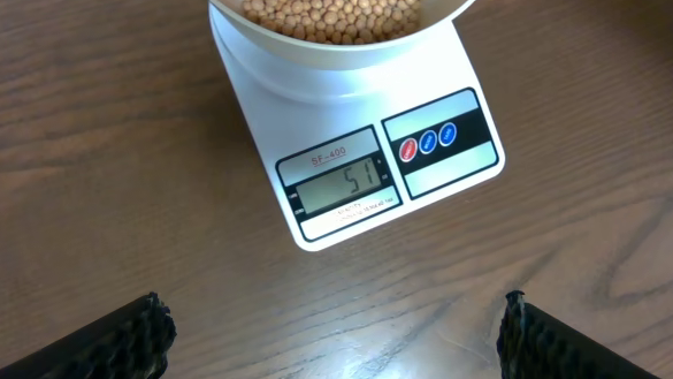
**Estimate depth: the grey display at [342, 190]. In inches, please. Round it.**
9 in.

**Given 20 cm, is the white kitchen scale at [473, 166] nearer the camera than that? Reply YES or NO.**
NO.

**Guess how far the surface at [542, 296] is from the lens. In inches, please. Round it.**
10 in.

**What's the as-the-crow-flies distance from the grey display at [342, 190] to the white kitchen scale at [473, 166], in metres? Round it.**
0.09 m.

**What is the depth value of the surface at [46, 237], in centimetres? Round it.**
24 cm.

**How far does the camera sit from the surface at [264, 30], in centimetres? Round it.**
15 cm.

